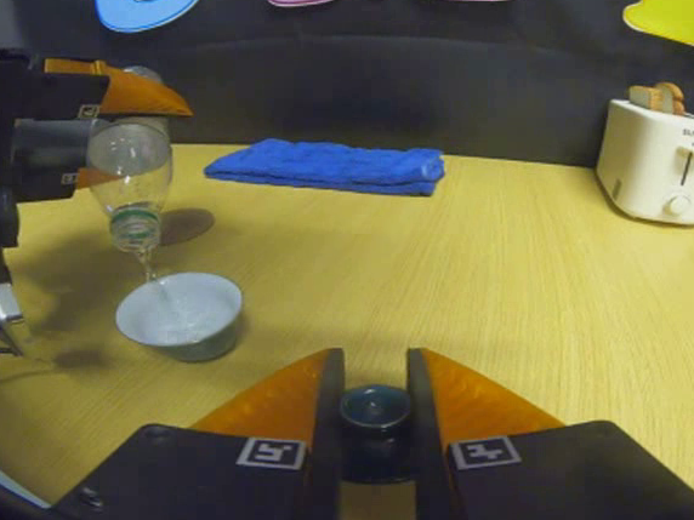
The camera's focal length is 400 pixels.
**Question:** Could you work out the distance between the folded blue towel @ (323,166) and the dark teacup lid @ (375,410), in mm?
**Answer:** 511

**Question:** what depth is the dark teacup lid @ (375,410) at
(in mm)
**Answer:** 117

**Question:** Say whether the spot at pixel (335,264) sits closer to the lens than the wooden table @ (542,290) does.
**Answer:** no

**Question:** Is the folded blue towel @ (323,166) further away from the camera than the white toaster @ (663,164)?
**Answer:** yes

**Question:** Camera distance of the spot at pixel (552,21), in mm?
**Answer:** 417

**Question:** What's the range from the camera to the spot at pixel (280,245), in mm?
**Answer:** 419

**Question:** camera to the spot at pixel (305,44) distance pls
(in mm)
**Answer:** 559

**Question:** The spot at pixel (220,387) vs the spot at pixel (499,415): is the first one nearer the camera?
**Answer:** no

